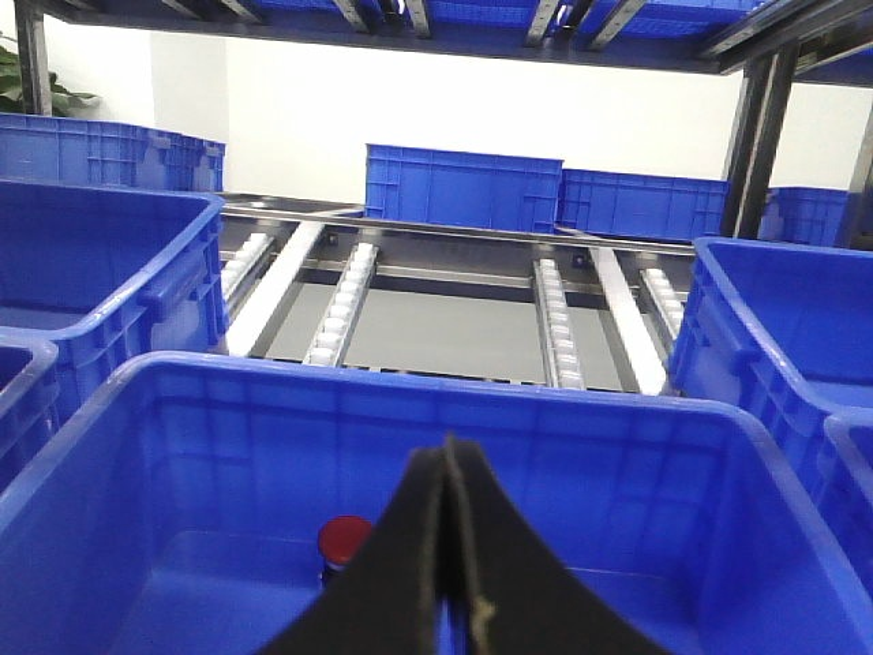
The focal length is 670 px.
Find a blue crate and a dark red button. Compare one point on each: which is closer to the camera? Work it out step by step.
Blue crate: at (111, 272), depth ≈ 79.9 cm
Dark red button: at (344, 532), depth ≈ 44.9 cm
Comparison: 44.9 < 79.9
Answer: dark red button
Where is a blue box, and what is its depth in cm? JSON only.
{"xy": [29, 381], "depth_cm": 43.3}
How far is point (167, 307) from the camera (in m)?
0.604
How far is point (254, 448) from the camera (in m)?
0.492
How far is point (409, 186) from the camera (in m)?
1.469
